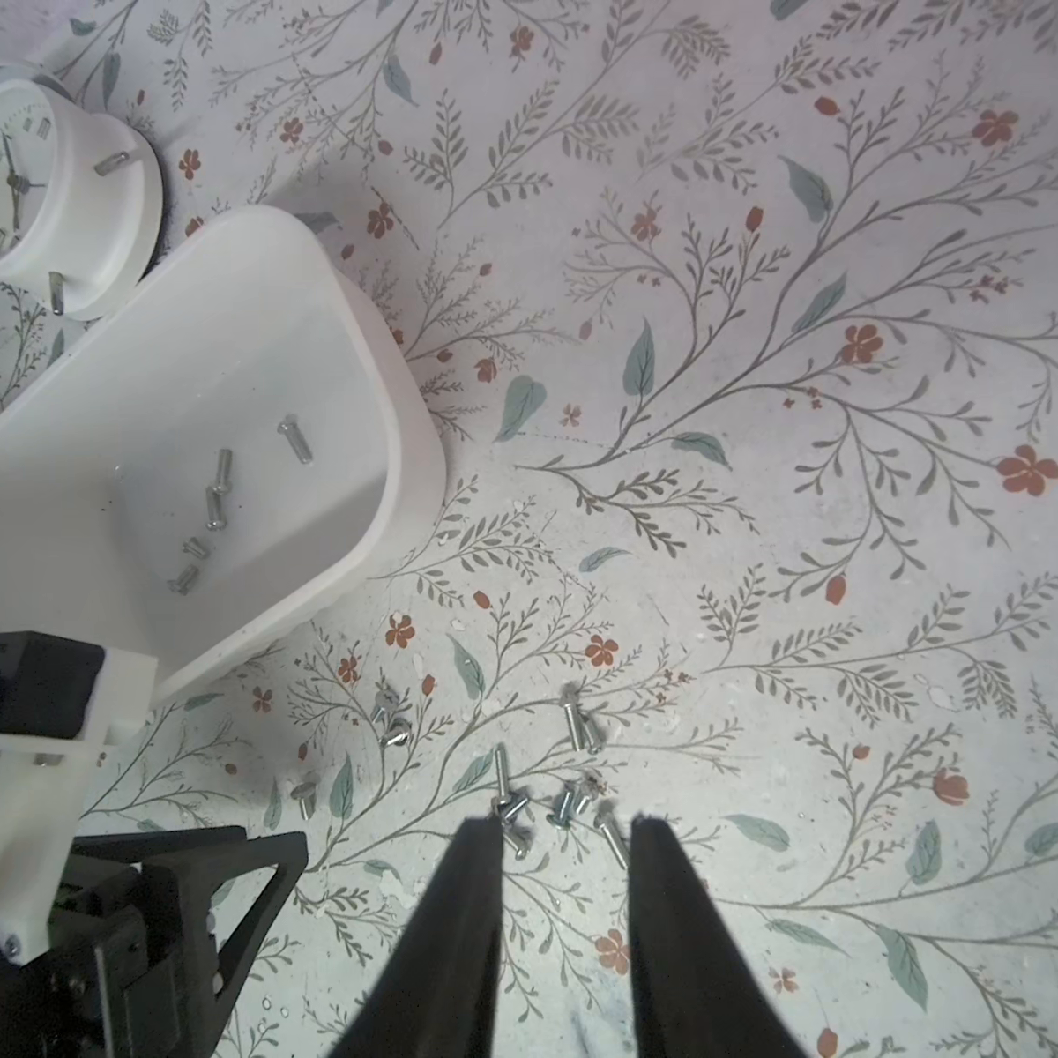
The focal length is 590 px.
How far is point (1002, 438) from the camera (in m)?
0.228
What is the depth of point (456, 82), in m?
0.305
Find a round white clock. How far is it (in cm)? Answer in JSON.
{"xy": [49, 189], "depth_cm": 30.8}
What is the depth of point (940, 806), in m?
0.230
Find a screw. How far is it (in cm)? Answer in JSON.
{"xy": [601, 824], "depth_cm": 26.1}
